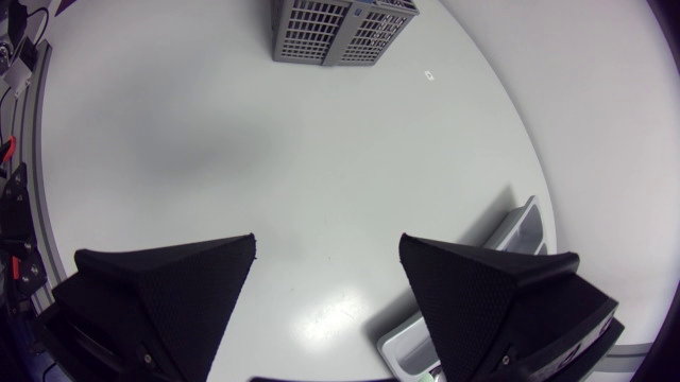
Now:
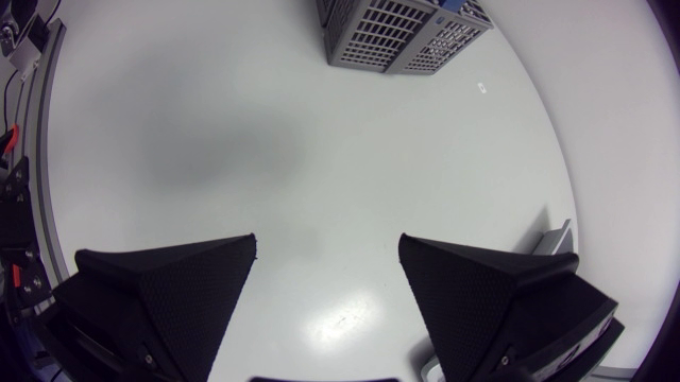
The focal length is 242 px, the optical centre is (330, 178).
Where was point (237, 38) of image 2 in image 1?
[196, 45]
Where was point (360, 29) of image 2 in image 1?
[291, 27]
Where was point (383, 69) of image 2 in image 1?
[321, 61]
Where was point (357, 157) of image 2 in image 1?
[294, 138]
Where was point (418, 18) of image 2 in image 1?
[338, 13]
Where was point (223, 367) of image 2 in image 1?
hidden
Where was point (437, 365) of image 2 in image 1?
[386, 336]
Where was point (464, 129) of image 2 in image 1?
[405, 111]
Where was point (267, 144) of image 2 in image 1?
[217, 131]
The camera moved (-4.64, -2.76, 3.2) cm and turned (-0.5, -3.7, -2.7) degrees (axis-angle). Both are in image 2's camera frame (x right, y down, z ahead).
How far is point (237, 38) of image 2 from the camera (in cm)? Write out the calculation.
In image 1: (196, 45)
Lens distortion: too large to triangulate
Depth ≈ 22.3 cm
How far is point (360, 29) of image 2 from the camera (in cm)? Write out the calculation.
In image 1: (291, 27)
Lens distortion: too large to triangulate
Depth ≈ 18.5 cm
